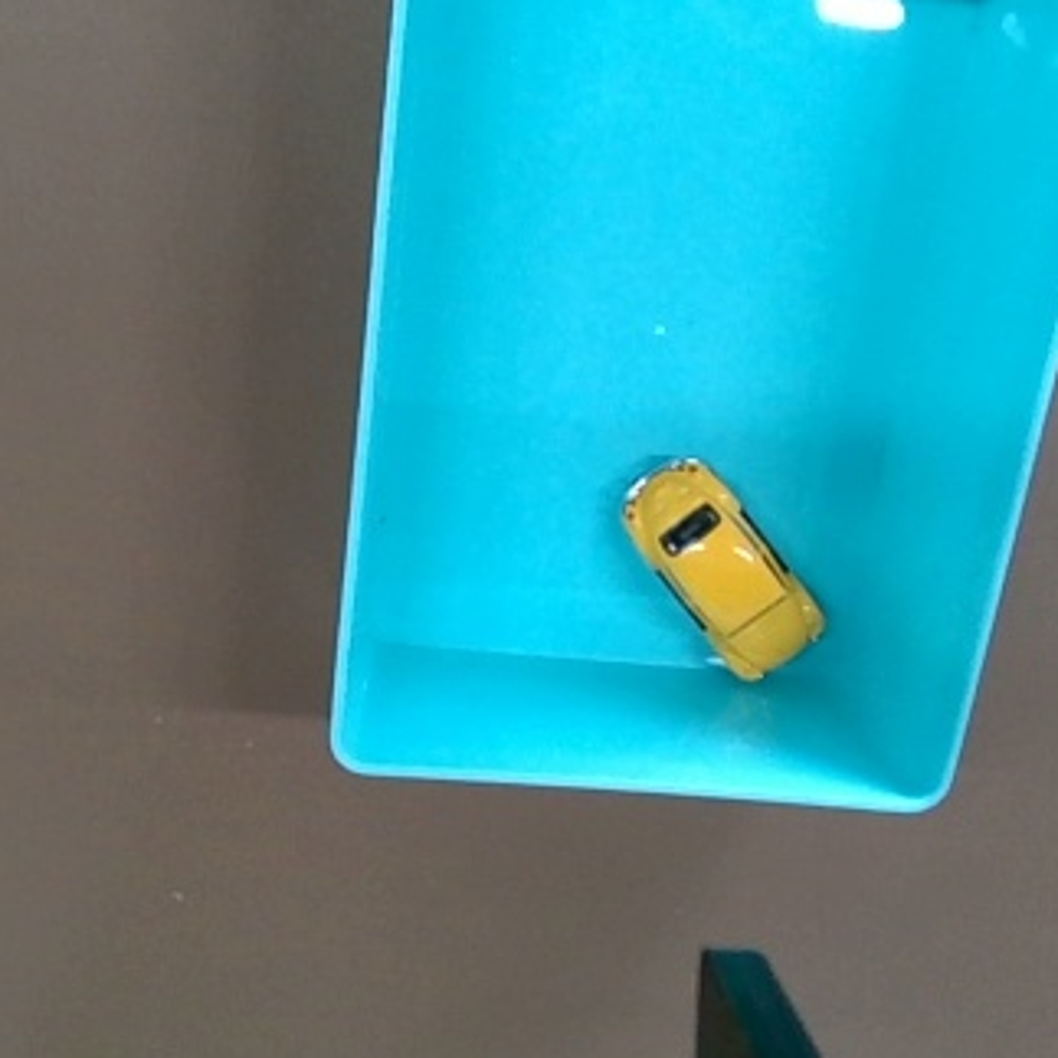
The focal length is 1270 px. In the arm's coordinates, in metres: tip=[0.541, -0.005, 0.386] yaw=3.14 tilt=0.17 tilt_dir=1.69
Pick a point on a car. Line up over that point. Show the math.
Car: pixel (722, 571)
Where the gripper would land: (362, 452)
Gap right in the picture: about 0.148 m
Gap up in the picture: about -0.070 m
Picture right, in the arm's axes = (cos(yaw), sin(yaw)) = (cos(3.14), sin(3.14)) = (-1.000, 0.002)
Picture up, in the arm's axes = (-sin(yaw), cos(yaw)) = (-0.002, -1.000)
Move = gap right * picture right + gap up * picture up = 0.148 * (-1.000, 0.002) + (-0.070) * (-0.002, -1.000) = (-0.148, 0.070) m
New position = tip + move = (0.541, -0.005) + (-0.148, 0.070) = (0.393, 0.065) m
Distance to move = sqrt((-0.148)^2 + 0.070^2) = 0.164 m
Lined up before moving (within 0.02 m)? 0.164 >= 0.02, so no
